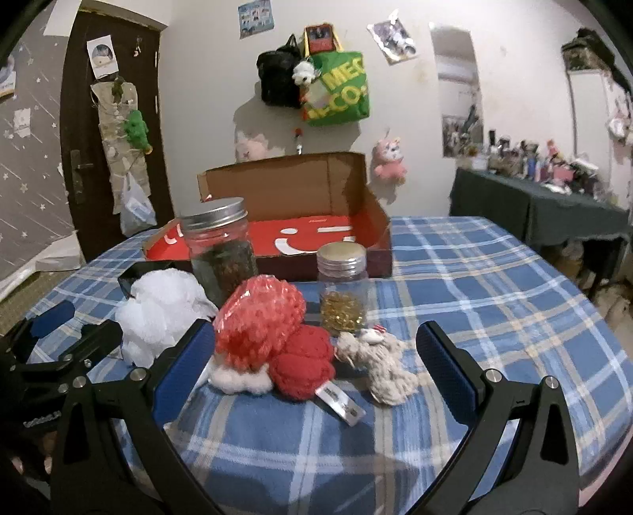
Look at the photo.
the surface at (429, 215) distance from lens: 134 centimeters.
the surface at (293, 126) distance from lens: 121 centimeters.
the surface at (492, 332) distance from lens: 18 centimeters.
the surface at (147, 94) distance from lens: 104 centimeters.
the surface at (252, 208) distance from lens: 53 centimeters.
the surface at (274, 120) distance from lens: 121 centimeters.
